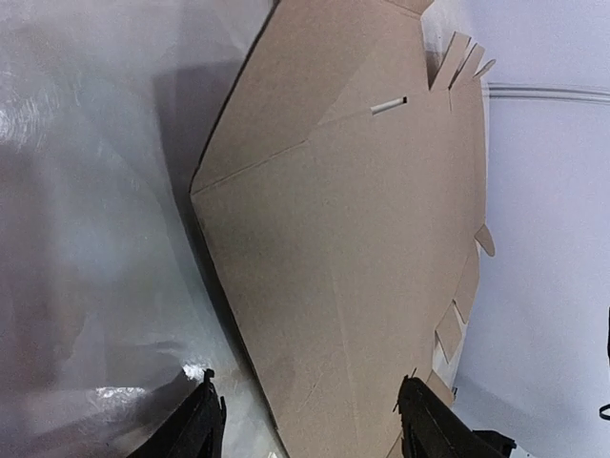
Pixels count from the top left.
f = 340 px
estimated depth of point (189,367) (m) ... 0.094
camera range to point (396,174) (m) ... 0.204
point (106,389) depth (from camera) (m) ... 0.072
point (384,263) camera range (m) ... 0.201
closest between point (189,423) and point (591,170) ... point (189,423)
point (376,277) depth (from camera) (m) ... 0.193
